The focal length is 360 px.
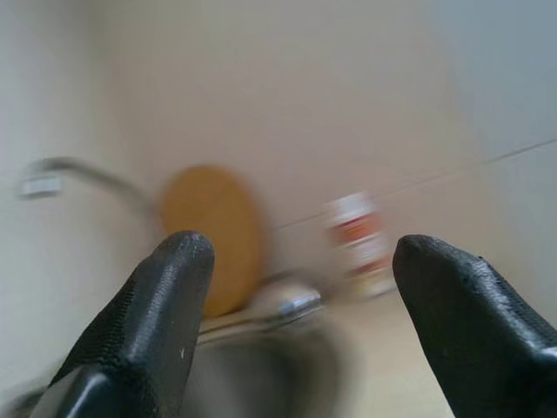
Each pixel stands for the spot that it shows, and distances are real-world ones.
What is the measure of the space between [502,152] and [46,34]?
3.030 feet

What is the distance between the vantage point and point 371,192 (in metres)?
0.503

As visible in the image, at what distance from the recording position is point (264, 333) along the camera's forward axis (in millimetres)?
481

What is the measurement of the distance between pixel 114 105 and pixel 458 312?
3.023 ft

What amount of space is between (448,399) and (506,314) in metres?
0.028

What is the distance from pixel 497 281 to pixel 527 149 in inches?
16.23

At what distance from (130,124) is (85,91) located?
0.376 feet

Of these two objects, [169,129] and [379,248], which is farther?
[169,129]

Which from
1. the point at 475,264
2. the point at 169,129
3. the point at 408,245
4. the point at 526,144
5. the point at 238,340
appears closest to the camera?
the point at 475,264

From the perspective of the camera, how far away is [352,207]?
46.2 cm

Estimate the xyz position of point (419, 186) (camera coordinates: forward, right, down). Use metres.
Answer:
(0.467, 0.183, -0.028)

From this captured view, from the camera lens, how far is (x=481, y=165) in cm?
42.4

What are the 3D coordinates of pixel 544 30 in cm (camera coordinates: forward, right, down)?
(36.9, 27.6, -18.7)

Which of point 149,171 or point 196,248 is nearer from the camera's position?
point 196,248

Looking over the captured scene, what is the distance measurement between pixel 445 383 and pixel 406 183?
425 mm

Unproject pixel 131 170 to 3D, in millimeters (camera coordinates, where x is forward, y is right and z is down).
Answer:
(826, -347, -89)

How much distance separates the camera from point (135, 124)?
838 millimetres

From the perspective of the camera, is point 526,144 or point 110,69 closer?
point 526,144

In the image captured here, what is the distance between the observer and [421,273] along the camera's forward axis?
0.089 m

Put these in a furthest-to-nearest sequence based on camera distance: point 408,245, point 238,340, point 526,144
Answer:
point 238,340 → point 526,144 → point 408,245

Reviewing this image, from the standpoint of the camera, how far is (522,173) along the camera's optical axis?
40.2cm

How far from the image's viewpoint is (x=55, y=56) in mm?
786

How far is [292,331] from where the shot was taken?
1.481ft
